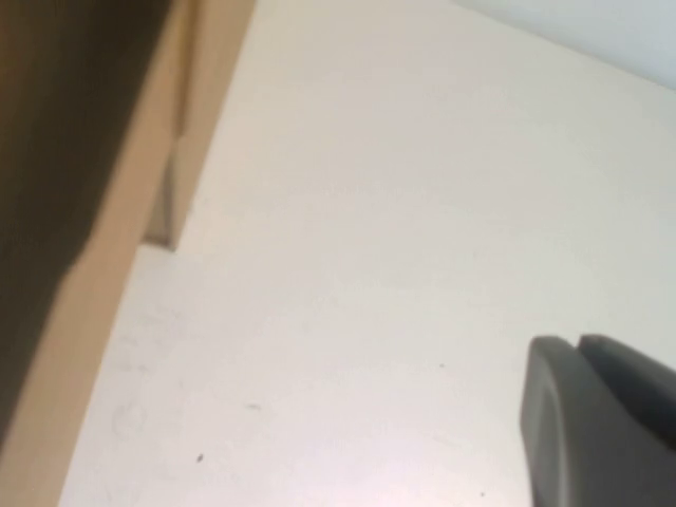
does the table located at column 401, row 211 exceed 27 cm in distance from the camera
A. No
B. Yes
B. Yes
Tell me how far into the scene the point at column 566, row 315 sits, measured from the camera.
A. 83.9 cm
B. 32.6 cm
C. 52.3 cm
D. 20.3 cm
C. 52.3 cm
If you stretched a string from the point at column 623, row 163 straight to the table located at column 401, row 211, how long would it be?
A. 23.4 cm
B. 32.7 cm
A. 23.4 cm
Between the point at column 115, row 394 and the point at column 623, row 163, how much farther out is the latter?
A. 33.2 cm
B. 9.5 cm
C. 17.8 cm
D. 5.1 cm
C. 17.8 cm
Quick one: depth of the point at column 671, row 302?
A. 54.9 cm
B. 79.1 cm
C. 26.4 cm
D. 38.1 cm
A. 54.9 cm
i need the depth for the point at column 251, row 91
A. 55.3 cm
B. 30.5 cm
A. 55.3 cm
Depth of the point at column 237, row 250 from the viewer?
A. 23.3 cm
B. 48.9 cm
B. 48.9 cm
